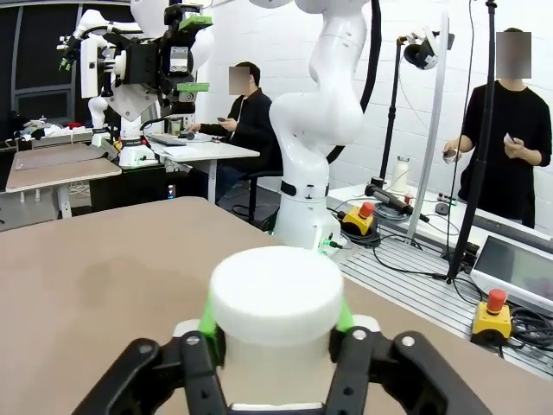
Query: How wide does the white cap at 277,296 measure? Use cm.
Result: approx. 4.9 centimetres
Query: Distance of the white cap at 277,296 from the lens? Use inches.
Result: approx. 4.3 inches
